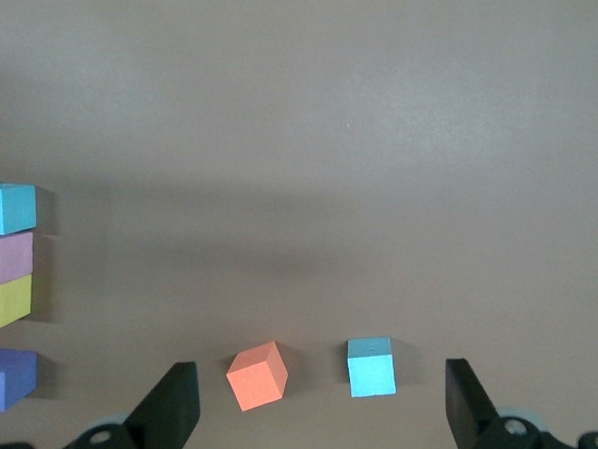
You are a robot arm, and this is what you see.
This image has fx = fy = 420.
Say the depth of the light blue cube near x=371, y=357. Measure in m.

roughly 0.571 m

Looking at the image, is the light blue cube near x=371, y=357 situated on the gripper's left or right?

right

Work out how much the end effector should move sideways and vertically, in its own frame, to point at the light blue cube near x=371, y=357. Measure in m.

0.043 m to the right, 0.183 m down

